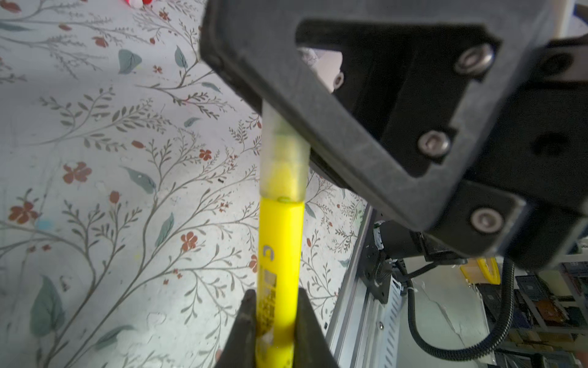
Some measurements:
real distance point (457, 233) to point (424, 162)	24 millimetres
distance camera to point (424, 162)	62 millimetres
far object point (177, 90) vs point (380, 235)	point (380, 235)
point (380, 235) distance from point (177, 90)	372 millimetres
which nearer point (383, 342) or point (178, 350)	point (178, 350)
